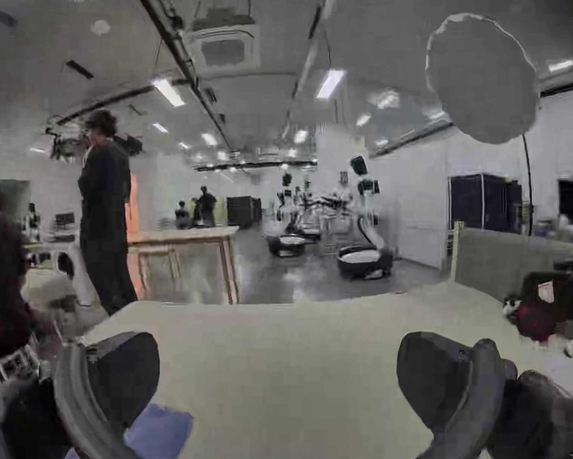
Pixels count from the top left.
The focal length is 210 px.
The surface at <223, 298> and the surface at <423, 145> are 325 cm apart.
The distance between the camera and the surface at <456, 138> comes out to 521 cm.
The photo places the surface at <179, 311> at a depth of 93 cm.
